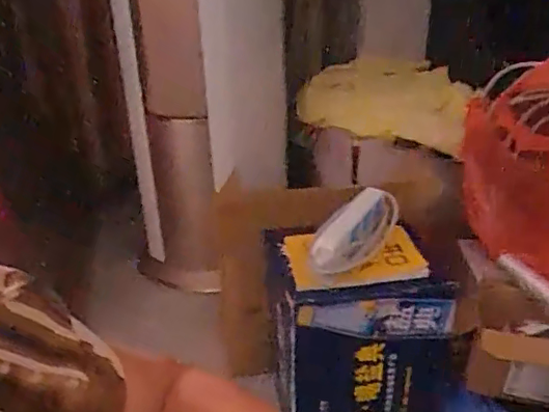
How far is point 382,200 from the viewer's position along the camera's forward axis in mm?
942

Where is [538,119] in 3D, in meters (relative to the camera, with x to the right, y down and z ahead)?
(0.516, -0.169, 1.129)

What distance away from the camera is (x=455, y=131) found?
4.032 feet

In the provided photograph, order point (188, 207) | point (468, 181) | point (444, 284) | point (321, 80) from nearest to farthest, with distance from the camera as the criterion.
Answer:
point (444, 284)
point (468, 181)
point (188, 207)
point (321, 80)

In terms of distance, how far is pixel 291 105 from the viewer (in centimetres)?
148.2

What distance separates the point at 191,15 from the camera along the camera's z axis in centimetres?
121.7

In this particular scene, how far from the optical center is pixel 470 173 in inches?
49.25

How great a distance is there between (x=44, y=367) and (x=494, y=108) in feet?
3.671

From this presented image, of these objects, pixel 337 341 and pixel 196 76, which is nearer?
pixel 337 341

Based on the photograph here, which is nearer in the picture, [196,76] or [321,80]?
[196,76]

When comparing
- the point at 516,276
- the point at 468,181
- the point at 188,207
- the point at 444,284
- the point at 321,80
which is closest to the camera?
the point at 444,284

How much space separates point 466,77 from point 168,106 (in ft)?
2.321

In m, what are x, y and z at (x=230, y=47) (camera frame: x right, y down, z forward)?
(-0.104, -0.380, 1.405)

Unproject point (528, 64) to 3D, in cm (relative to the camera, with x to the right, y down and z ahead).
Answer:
(46.9, -26.0, 106.4)

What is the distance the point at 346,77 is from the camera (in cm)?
153.7

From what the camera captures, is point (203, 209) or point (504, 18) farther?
point (203, 209)

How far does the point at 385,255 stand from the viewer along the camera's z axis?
87.8 cm

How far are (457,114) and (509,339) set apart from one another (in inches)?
21.30

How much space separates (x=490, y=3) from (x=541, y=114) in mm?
258

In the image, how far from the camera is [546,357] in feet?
2.754

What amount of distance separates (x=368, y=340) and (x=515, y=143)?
56.3 cm

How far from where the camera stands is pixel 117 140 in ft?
4.415

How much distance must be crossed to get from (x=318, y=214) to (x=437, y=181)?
293mm
